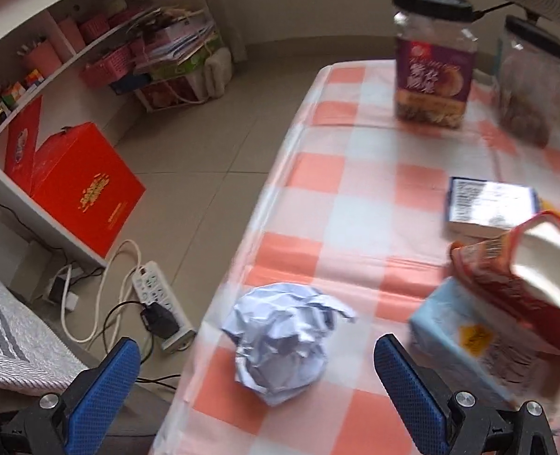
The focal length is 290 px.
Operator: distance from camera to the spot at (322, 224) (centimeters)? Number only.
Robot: 26.3
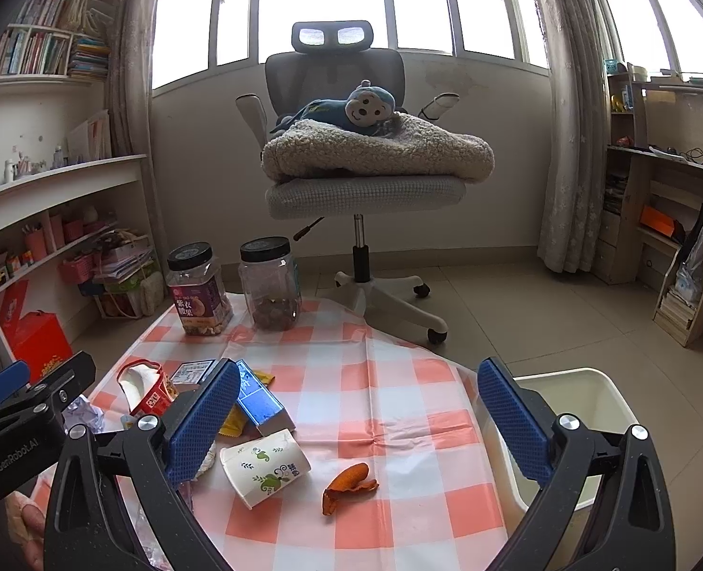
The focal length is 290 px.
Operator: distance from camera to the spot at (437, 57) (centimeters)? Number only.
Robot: 102.8
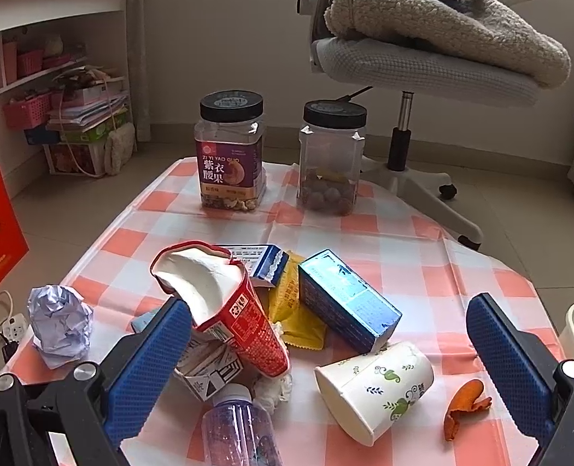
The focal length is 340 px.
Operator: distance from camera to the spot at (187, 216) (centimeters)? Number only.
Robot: 51.3
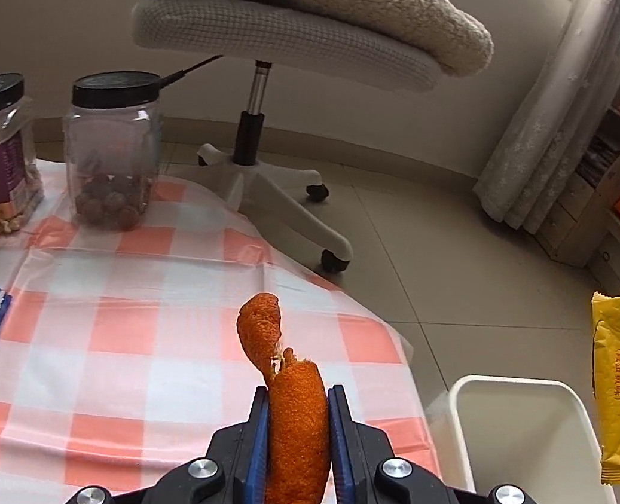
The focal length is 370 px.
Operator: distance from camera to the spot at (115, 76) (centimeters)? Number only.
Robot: 32.0
